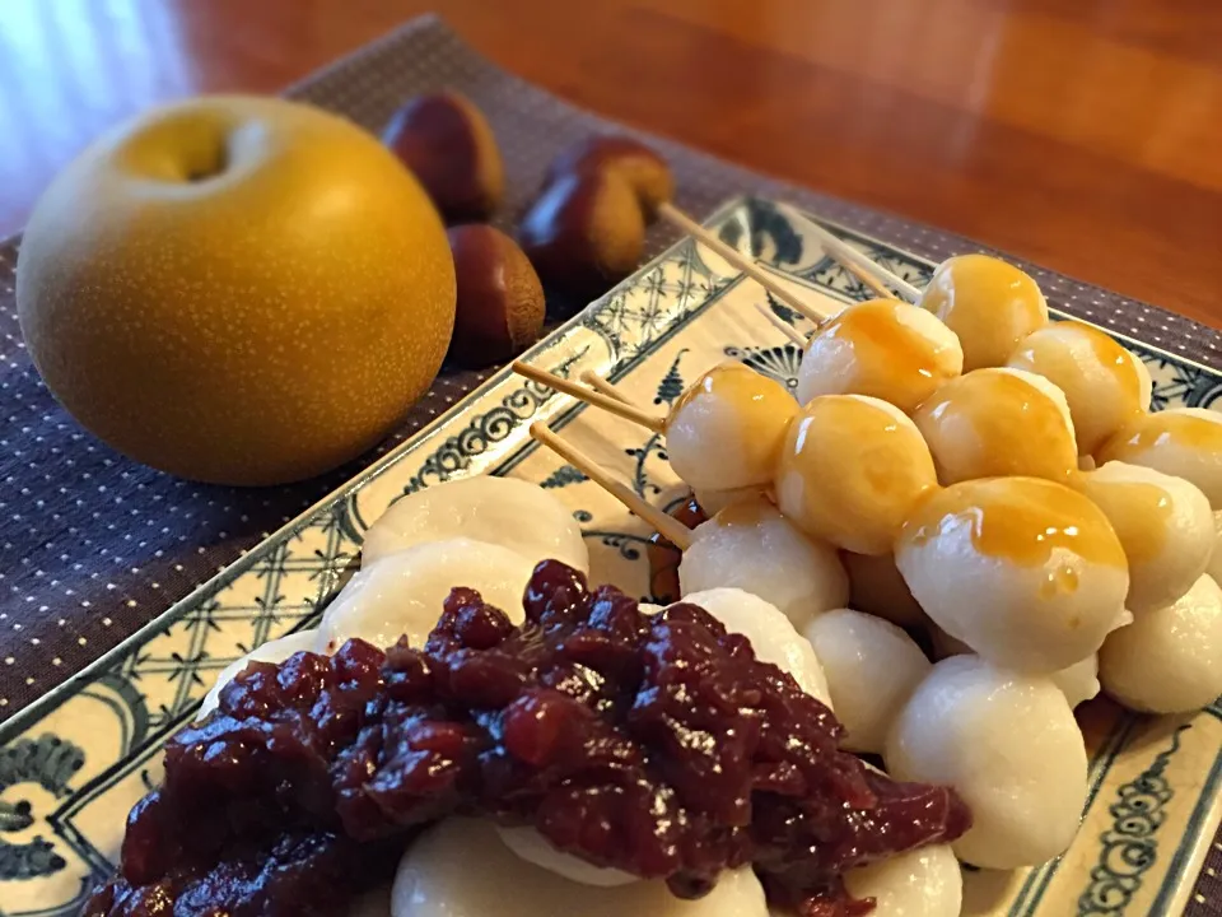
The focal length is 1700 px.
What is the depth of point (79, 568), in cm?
32.0
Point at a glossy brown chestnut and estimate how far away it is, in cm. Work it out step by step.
Pixel: (493, 297)
Endpoints: (486, 226), (498, 362)
Apparent span = √((498 - 486)² + (362 - 226)²) = 137 px
Actual span ≈ 3.0 cm
Distance = focal length · actual span / apparent span = 1700 · 3.0 / 137 = 37.2 cm
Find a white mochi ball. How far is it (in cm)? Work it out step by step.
Pixel: (1017, 569)
Endpoints: (905, 526), (1129, 615)
Apparent span = √((1129 - 905)² + (615 - 526)²) = 241 px
Actual span ≈ 3.6 cm
Distance = focal length · actual span / apparent span = 1700 · 3.6 / 241 = 25.4 cm
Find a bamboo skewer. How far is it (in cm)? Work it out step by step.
Pixel: (740, 261)
Endpoints: (658, 206), (822, 320)
Apparent span = √((822 - 658)² + (320 - 206)²) = 200 px
Actual span ≈ 4.2 cm
Distance = focal length · actual span / apparent span = 1700 · 4.2 / 200 = 35.7 cm
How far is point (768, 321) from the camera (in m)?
0.36
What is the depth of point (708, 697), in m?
0.23
